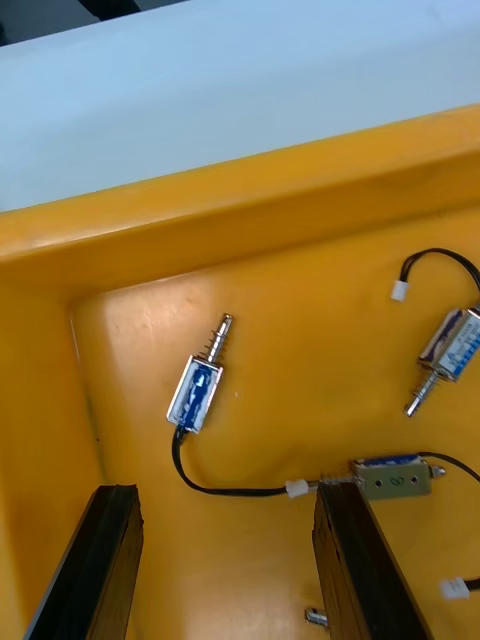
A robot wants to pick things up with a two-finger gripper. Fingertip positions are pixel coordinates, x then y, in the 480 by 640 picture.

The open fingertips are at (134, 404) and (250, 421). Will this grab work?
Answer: Yes

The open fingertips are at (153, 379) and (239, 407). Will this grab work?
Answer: Yes

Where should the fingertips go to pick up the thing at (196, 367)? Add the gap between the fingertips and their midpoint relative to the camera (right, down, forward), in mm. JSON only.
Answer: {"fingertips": [[153, 385], [238, 408]], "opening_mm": 40, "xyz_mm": [-16, 39, 180]}

